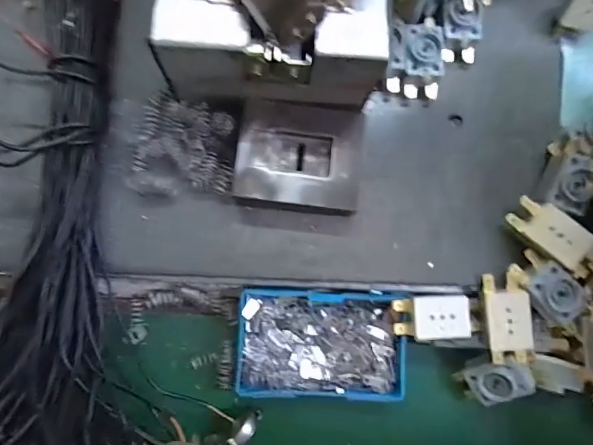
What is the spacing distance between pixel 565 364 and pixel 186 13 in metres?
0.33

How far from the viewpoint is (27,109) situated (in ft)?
0.96

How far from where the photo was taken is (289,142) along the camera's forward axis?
27.8 cm

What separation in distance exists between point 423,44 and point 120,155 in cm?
22.1

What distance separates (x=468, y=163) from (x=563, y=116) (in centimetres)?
8.0

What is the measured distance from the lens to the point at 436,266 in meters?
0.29

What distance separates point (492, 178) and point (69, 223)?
0.28 meters

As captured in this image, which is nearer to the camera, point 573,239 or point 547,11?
point 573,239

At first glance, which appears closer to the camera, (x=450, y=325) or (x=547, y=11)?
(x=450, y=325)

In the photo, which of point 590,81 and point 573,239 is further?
point 590,81

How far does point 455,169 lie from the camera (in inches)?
11.87

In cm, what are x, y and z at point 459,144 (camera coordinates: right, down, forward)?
(11.9, -5.7, 30.4)

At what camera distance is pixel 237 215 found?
0.28 meters

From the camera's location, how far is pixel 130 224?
0.28m

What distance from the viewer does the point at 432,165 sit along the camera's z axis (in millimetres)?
302

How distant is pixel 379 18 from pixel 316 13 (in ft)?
0.12

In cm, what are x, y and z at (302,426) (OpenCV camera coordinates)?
(0.4, 14.8, 30.2)

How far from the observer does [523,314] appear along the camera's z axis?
0.27 metres

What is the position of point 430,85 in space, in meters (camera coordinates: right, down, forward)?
(0.095, -0.097, 0.296)

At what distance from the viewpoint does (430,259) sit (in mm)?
289

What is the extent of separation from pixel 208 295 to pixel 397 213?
0.473 ft
